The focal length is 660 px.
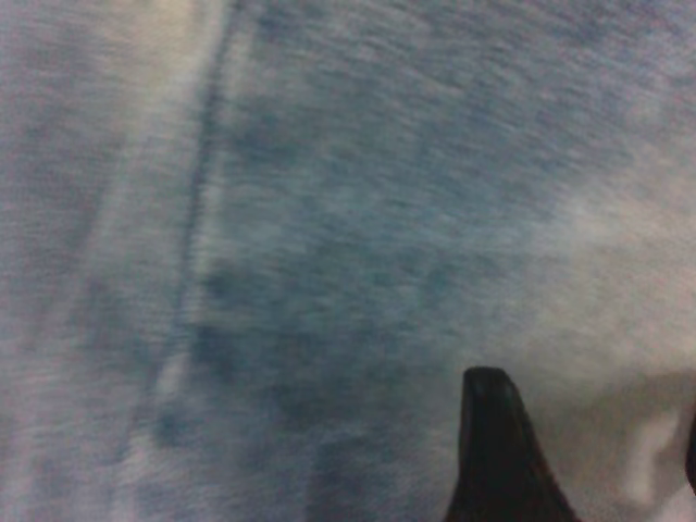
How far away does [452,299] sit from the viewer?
15.0cm

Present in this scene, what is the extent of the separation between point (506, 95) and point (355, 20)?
1.55 inches

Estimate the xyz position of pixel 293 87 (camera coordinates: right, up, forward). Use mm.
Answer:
(-14, 41, 153)

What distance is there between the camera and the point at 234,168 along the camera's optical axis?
150 millimetres

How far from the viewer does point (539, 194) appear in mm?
155

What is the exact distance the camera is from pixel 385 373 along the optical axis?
147 mm

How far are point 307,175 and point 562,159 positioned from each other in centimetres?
5.9

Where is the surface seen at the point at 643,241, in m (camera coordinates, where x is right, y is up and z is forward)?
(0.067, 0.006, 0.155)

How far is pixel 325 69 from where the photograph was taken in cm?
15.4

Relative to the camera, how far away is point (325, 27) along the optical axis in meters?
0.15

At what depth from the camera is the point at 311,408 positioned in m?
0.14

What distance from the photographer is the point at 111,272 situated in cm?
14.6

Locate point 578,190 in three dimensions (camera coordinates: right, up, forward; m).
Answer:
(0.052, 0.018, 0.155)

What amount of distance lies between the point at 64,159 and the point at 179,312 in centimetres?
4.2

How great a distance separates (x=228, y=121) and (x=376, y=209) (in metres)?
0.04

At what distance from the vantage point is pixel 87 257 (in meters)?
0.15

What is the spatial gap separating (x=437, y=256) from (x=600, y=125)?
0.163ft

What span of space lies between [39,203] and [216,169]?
0.04m
